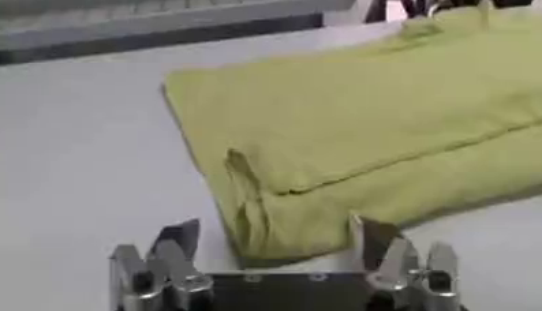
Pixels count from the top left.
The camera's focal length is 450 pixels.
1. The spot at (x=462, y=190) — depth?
25.6cm
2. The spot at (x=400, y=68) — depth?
41.5cm
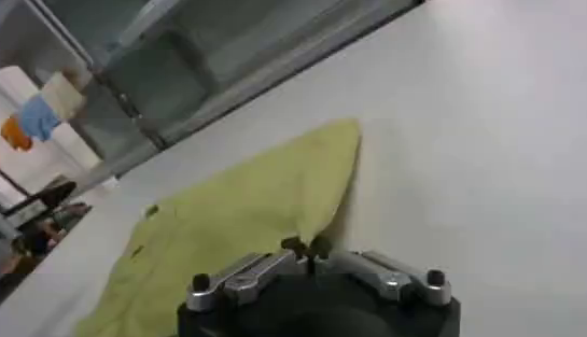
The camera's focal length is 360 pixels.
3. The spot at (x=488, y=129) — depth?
23.3cm
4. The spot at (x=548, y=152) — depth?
19.0cm
